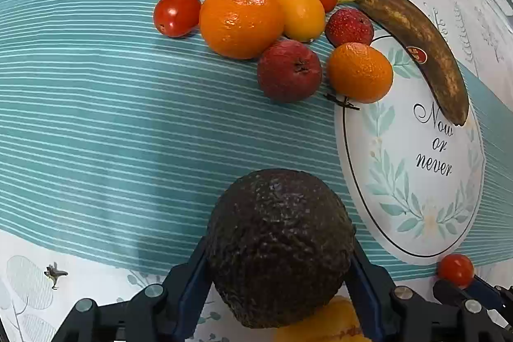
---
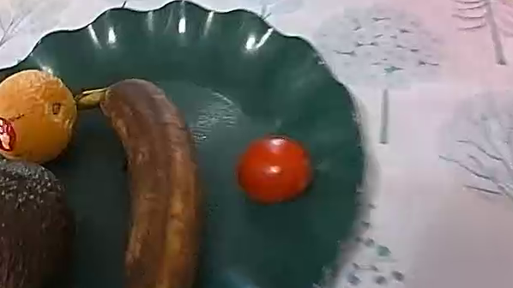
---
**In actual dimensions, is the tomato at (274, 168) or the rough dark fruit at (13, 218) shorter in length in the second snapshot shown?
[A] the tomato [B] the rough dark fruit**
A

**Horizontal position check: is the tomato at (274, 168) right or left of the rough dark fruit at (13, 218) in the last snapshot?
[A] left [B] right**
B

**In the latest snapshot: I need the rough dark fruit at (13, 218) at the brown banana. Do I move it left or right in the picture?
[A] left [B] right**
B

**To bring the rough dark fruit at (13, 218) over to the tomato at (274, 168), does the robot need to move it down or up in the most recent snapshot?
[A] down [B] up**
B

